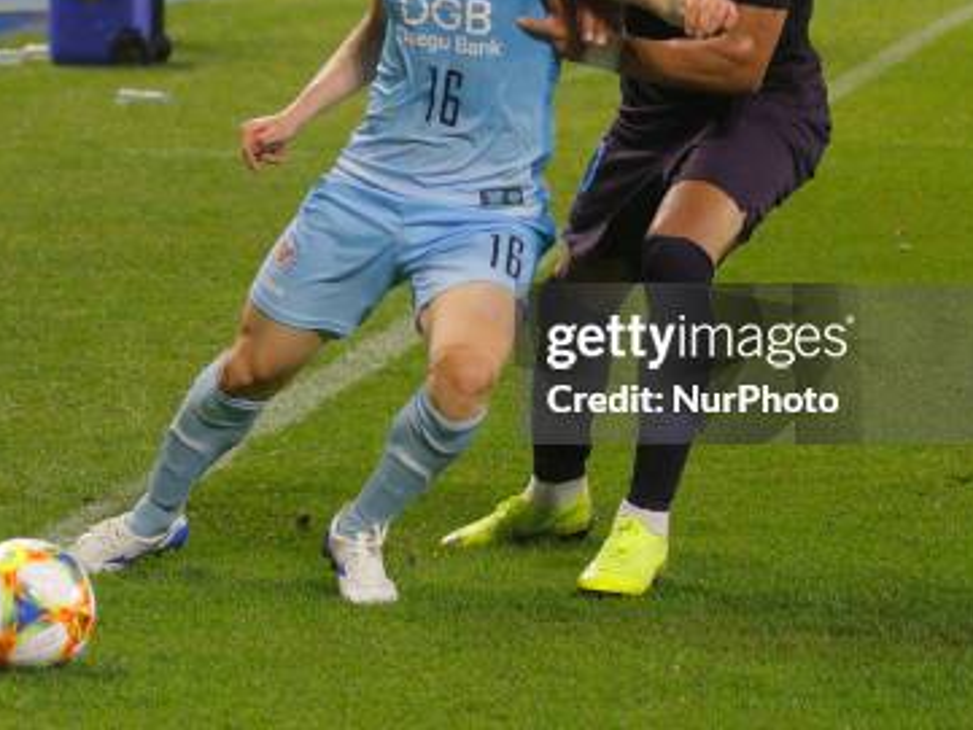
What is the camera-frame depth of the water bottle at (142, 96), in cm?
1734.4
